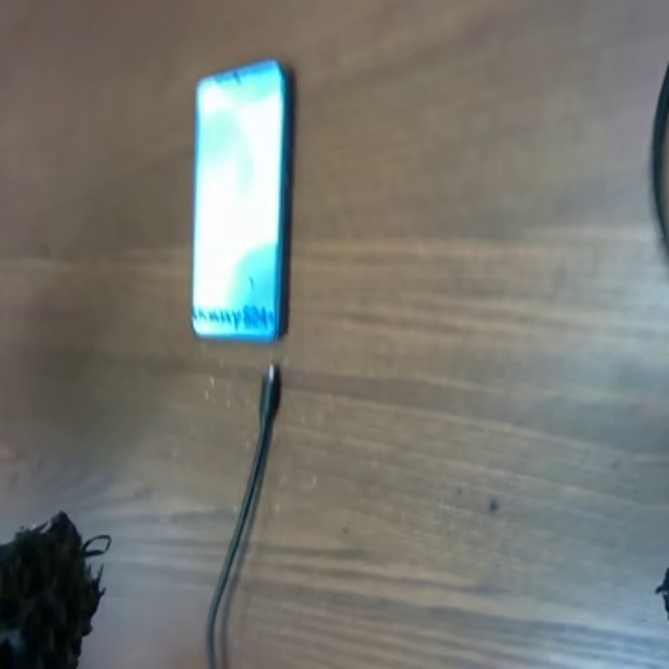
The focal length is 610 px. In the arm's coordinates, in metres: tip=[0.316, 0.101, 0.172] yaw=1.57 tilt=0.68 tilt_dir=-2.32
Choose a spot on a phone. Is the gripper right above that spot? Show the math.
Phone: at (242, 95)
Going straight down, the gripper lands at: (619, 420)
Gap right in the picture ~ -0.210 m
Gap up in the picture ~ 0.175 m
Picture right, in the arm's axes = (cos(yaw), sin(yaw)) = (cos(1.57), sin(1.57)) = (0.001, 1.000)
Picture up, in the arm's axes = (-sin(yaw), cos(yaw)) = (-1.000, 0.001)
Move = gap right * picture right + gap up * picture up = -0.210 * (0.001, 1.000) + 0.175 * (-1.000, 0.001) = (-0.175, -0.210) m
Target = tip + move = (0.316, 0.101) + (-0.175, -0.210) = (0.141, -0.109) m
Distance to move = sqrt((-0.175)**2 + (-0.210)**2) = 0.273 m
Lined up (within 0.02 m)? 0.273 >= 0.02, so no
